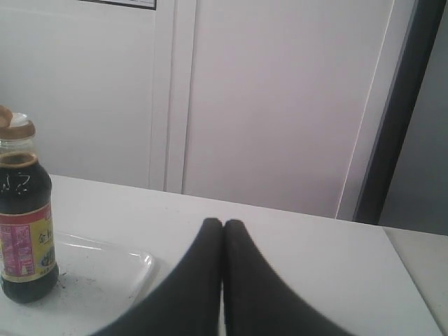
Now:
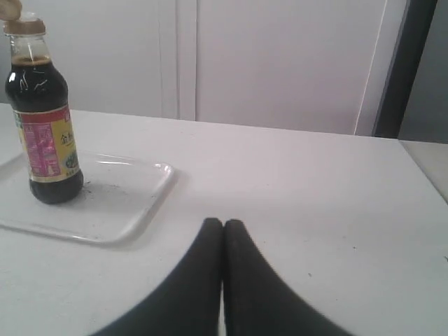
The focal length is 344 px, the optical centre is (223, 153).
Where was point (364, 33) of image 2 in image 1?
[348, 115]
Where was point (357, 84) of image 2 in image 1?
[341, 161]
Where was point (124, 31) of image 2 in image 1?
[116, 95]
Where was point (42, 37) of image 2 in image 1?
[31, 139]
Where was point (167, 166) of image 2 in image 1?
[148, 257]
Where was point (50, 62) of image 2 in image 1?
[36, 162]
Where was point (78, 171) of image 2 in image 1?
[54, 267]
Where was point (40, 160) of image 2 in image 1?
[14, 260]
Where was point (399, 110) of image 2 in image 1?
[381, 188]
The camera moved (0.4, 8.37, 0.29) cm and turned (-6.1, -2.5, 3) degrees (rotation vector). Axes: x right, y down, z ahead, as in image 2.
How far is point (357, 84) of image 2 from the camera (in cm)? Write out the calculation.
Match in image 1: (341, 161)
Lens distortion: small
Corrected for the turn = (341, 161) rotated by (6.1, 2.5, -3) degrees = (358, 117)
Shift in y = 117 - 84 = 33 px
Pixels from centre = 117 - 153 = -36 px
Depth = (focal length * move down - pixels from centre * move ahead) / shift = (344 * 8.37 - (-36) * 0.29) / 33 = (2879.28 - (-10.44)) / 33 = 2889.72 / 33 = 87.6 cm
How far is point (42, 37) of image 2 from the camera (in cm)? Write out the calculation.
Match in image 1: (31, 139)
Lens distortion: small
Corrected for the turn = (31, 139) rotated by (6.1, 2.5, -3) degrees = (47, 112)
Shift in y = 112 - 37 = 75 px
Pixels from centre = 112 - 153 = -41 px
Depth = (focal length * move down - pixels from centre * move ahead) / shift = (344 * 8.37 - (-41) * 0.29) / 75 = (2879.28 - (-11.89)) / 75 = 2891.17 / 75 = 38.5 cm
